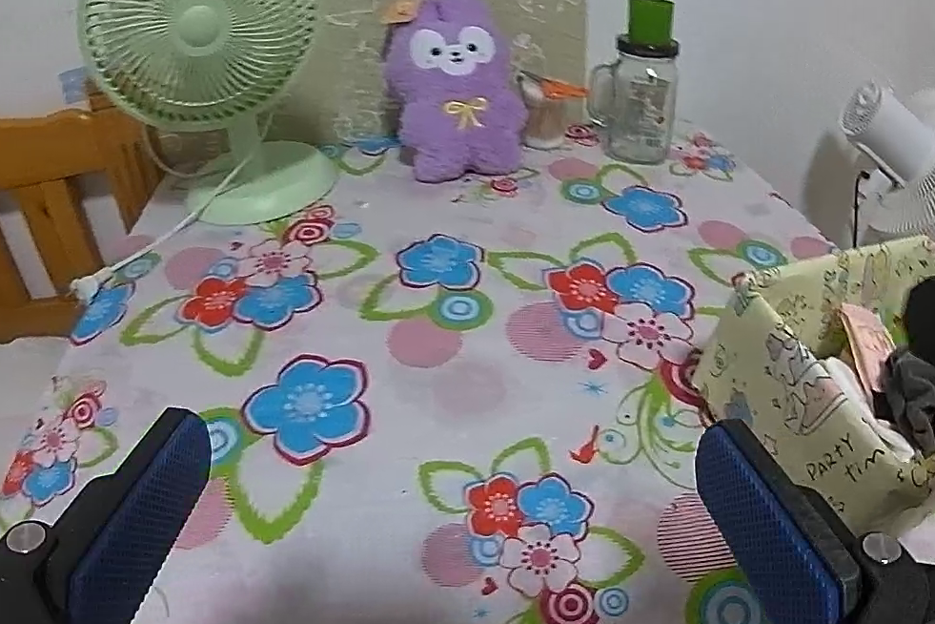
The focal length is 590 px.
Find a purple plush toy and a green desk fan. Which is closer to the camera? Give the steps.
Purple plush toy: at (445, 63), depth ≈ 59.6 cm
Green desk fan: at (196, 3), depth ≈ 40.4 cm
Depths: 40.4 < 59.6
Answer: green desk fan
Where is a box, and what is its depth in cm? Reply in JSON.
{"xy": [763, 373], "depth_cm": 26.9}
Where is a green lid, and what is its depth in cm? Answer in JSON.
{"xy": [646, 11], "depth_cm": 56.4}
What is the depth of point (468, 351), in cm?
39.9
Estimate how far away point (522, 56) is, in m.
0.708
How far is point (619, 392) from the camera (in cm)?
36.0
